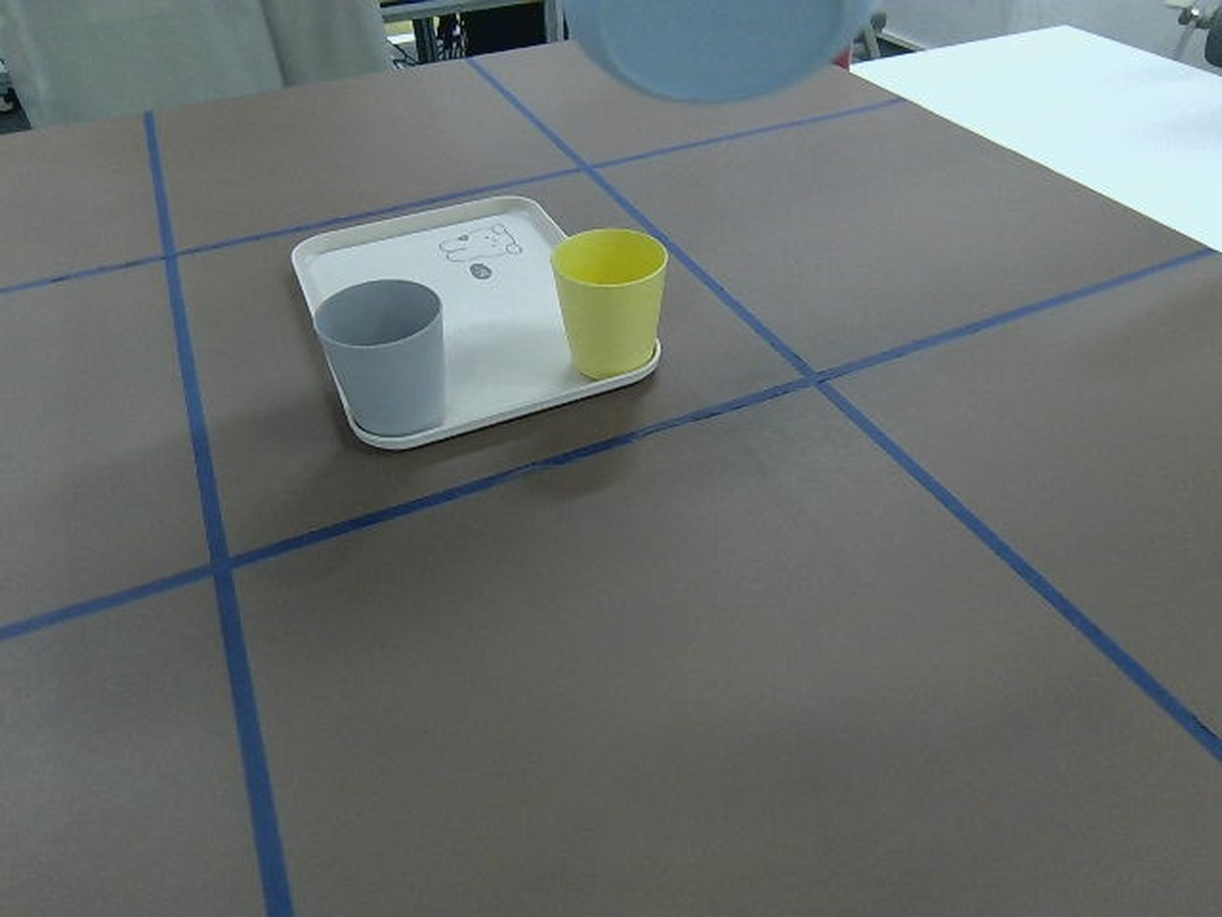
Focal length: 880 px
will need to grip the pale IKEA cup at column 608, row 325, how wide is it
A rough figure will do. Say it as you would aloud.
seven centimetres
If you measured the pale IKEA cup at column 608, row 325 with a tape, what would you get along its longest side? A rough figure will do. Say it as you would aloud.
ten centimetres
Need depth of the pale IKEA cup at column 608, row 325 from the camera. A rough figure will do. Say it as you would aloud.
fifty-eight centimetres
